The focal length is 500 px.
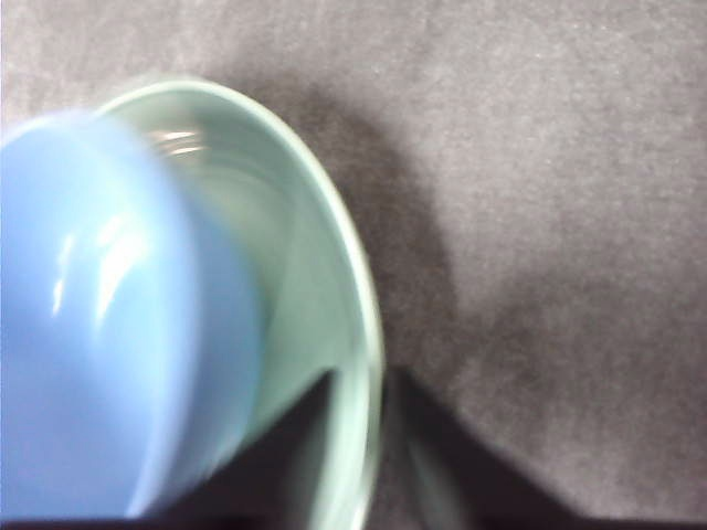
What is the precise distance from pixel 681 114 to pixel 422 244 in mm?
68

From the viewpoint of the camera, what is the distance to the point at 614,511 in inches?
4.40

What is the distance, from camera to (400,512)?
0.445 feet

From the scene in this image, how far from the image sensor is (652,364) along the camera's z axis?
11.2cm

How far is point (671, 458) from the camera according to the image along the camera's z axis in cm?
10.8

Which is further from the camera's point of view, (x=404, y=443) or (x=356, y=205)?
(x=356, y=205)

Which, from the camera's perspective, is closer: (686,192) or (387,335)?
(686,192)

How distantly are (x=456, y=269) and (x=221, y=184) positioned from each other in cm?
8.0

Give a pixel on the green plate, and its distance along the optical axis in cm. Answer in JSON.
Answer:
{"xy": [320, 254], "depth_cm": 14.2}

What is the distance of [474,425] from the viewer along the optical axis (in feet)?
0.42

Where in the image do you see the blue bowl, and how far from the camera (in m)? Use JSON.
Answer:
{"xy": [112, 330], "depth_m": 0.169}

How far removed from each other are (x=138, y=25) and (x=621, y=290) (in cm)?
22.7

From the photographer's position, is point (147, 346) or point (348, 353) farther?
point (147, 346)

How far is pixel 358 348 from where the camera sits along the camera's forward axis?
0.433 feet

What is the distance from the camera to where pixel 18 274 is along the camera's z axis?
17.3 centimetres

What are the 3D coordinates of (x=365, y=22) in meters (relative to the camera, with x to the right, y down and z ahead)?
(0.001, -0.079, 0.164)

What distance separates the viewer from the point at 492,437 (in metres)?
0.13

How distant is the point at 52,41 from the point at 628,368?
306 mm

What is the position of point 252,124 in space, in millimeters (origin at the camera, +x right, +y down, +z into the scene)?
(-33, -41, 148)
